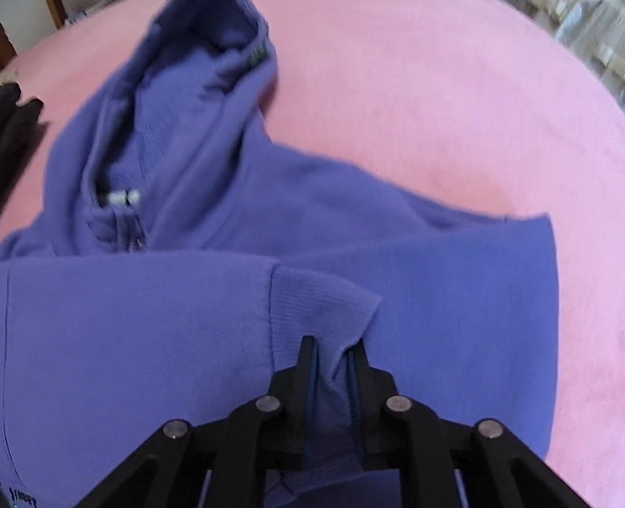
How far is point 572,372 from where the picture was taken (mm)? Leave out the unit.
125

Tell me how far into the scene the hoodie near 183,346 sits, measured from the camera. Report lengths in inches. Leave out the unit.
5.2

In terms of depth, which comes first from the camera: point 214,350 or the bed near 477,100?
point 214,350

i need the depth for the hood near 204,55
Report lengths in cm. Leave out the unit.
24.8

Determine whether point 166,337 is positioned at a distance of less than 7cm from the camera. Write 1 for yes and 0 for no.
0

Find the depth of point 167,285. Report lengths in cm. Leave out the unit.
14.2

